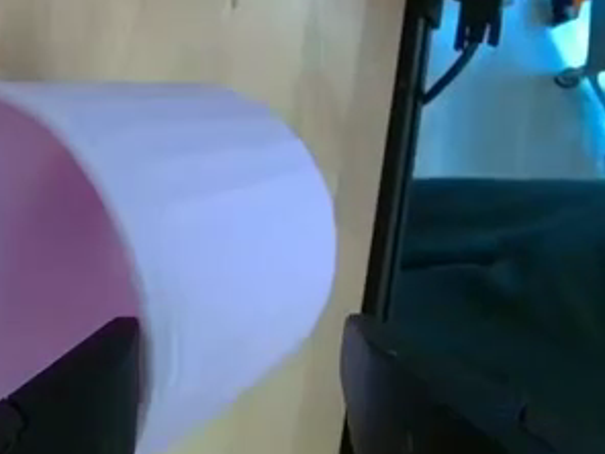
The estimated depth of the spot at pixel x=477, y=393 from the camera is 8 centimetres.
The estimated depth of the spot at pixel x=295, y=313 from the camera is 15 centimetres.
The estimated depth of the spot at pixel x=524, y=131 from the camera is 319 centimetres.
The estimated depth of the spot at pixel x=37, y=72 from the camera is 19 centimetres.
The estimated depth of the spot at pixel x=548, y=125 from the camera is 353 centimetres.
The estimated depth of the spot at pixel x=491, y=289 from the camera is 93 centimetres.
